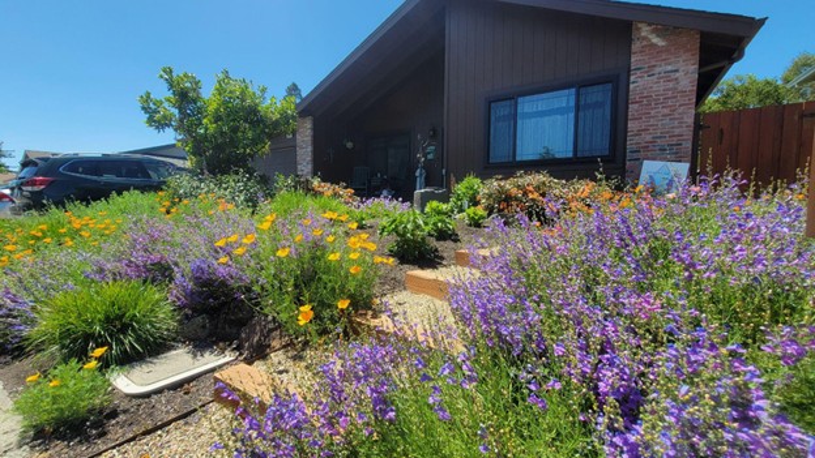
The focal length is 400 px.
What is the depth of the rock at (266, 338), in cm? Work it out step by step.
Endpoints: (239, 350), (279, 325)
Physical span ≈ 29.7 cm
Span in the image = √((279 − 239)² + (350 − 325)²) = 47 px
Distance from the camera = focal length × physical span ÷ span in the image = 400 × 29.7 ÷ 47 = 252.8 cm
